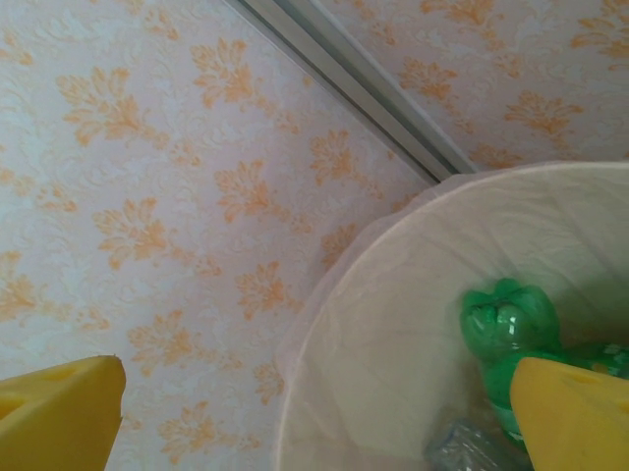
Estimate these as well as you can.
Operator: If you measured from the camera, how much farther would the spot at pixel [233, 353] be than the spot at pixel [47, 442]?
Robot: 28.6 cm
Operator: Range to the spot at pixel [273, 185]?
Robot: 34.6 cm
Operator: Give the depth of the spot at pixel [598, 290] relative to the camera.
Robot: 26.7 cm
Operator: what depth is the green bottle at [511, 324] at
Robot: 25.0 cm
Operator: Which one's nearer, the spot at pixel [566, 189] or the spot at pixel [167, 329]?
Robot: The spot at pixel [566, 189]
Operator: How far away does the spot at pixel [172, 201] sit from the point where this was shot?
Robot: 30.2 cm
Operator: How much is the distance from the green bottle at [511, 324] to the spot at pixel [172, 201]?
Robot: 26.1 cm
